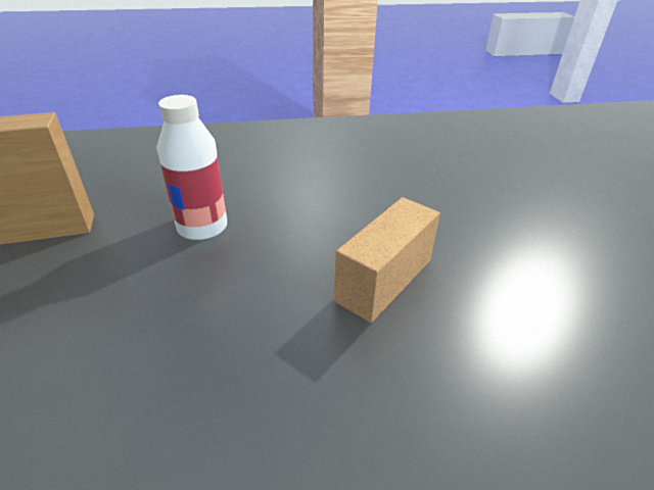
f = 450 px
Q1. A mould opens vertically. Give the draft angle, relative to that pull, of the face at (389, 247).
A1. 90°

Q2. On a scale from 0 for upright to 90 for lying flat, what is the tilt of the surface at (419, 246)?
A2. 0°

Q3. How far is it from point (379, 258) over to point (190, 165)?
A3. 7 inches

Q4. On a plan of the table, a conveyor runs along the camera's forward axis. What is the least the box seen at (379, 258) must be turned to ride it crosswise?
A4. 52°

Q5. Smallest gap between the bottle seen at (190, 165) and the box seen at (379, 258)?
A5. 6 inches

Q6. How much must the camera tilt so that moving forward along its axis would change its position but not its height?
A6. 39°

